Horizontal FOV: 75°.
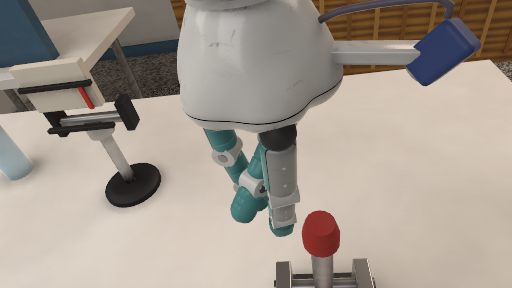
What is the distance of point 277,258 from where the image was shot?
506 mm

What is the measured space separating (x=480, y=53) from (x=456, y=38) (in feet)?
7.836

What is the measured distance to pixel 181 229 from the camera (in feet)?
1.882

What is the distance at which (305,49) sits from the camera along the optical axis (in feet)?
0.486

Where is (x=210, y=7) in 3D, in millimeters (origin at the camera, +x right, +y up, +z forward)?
(-19, 56, 138)

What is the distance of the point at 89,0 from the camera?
276.6cm

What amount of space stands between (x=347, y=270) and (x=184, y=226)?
0.275 meters

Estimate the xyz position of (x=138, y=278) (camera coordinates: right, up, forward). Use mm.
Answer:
(-181, -207, 517)

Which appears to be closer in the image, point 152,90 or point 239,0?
point 239,0

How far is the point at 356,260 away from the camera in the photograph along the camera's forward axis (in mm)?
390

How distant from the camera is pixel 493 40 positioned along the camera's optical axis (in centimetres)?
202.1

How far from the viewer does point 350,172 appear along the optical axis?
0.609m

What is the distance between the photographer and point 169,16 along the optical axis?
111.23 inches

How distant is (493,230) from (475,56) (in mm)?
2012

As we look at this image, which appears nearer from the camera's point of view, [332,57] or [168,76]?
[332,57]

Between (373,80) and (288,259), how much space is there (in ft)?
1.673

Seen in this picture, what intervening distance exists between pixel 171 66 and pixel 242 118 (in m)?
2.809

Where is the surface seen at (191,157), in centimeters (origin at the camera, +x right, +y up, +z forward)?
(-13.6, -2.9, 70.9)

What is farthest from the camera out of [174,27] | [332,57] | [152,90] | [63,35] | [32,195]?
[174,27]

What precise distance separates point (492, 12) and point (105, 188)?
2.215 metres

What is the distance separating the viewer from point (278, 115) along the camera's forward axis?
14.9 centimetres

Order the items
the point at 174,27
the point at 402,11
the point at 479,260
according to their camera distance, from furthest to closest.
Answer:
the point at 174,27
the point at 402,11
the point at 479,260

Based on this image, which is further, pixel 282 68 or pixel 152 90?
pixel 152 90
